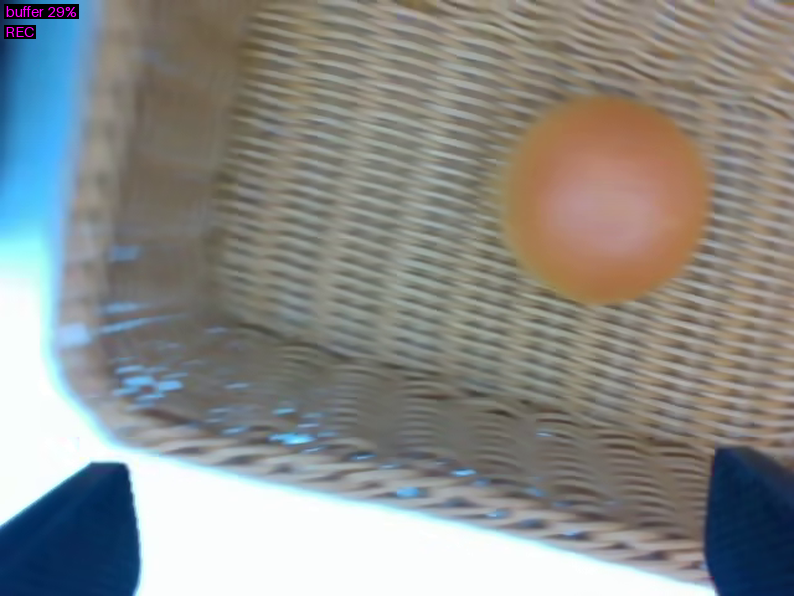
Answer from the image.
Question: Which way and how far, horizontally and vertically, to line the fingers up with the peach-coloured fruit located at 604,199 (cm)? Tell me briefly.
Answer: You'd go 6.0 cm to the right and 1.5 cm up.

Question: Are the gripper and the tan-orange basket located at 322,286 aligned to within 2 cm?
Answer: No

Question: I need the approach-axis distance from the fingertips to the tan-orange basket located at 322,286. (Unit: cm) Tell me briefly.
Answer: About 15.4 cm, forward only.

